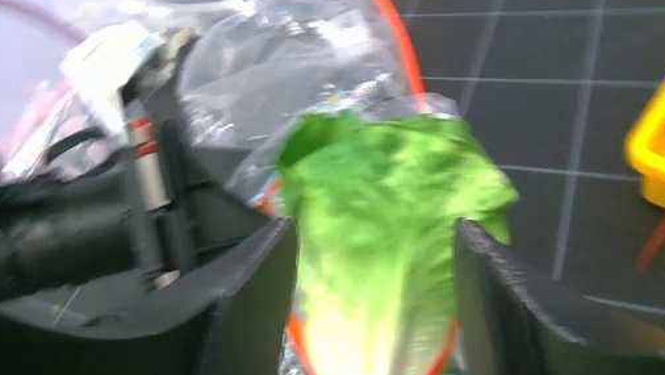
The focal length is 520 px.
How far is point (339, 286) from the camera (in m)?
0.265
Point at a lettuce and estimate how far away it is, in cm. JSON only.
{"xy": [377, 192], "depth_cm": 25.5}
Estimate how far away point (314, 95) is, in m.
0.516
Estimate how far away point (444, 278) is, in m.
0.264
